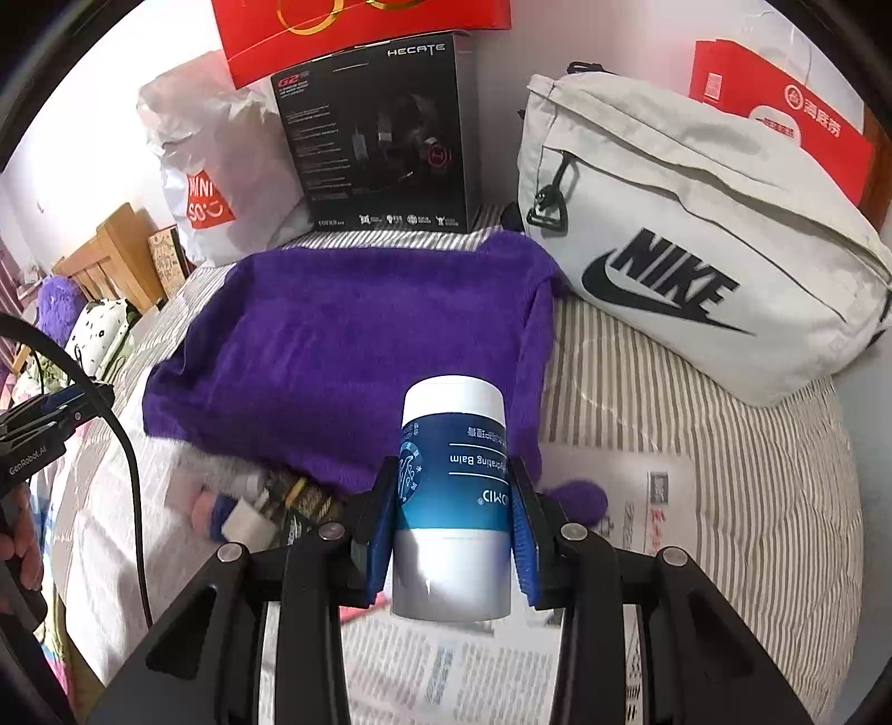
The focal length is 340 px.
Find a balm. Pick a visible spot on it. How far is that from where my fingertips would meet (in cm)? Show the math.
Where the fingertips would meet: at (456, 474), depth ≈ 12.9 cm
Balm: at (453, 502), depth ≈ 8.6 cm
Forward = object depth - fingertip depth = 8.6 - 12.9 = -4.3 cm
Right of the fingertips ≈ -0.1 cm
Down from the fingertips ≈ -0.4 cm
Straight-line distance = √(forward² + right² + down²) = √((-4.3)² + (-0.1)² + (-0.4)²) = 4.3 cm
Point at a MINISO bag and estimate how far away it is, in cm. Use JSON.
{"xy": [211, 162], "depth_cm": 24.3}
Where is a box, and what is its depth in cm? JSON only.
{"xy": [379, 134], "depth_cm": 28.2}
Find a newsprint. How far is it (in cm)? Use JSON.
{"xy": [446, 670], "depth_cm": 13.6}
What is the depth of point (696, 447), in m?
0.198
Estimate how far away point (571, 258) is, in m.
0.254
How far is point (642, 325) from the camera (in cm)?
24.6
